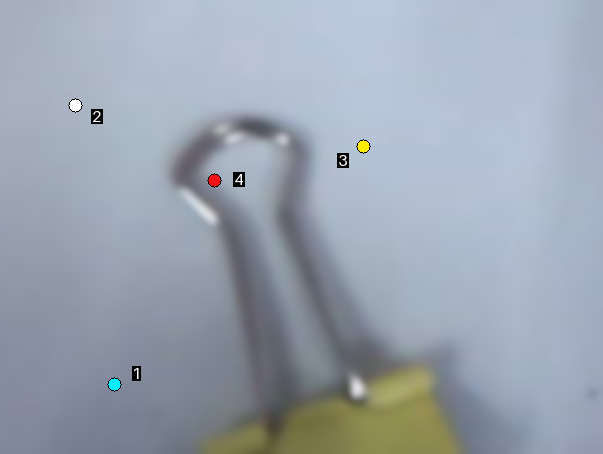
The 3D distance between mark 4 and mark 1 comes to two centimetres.
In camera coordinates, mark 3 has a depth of eleven centimetres.
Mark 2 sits eleven centimetres from the camera.
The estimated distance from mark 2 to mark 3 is three centimetres.
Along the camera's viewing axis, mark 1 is eleven centimetres out.
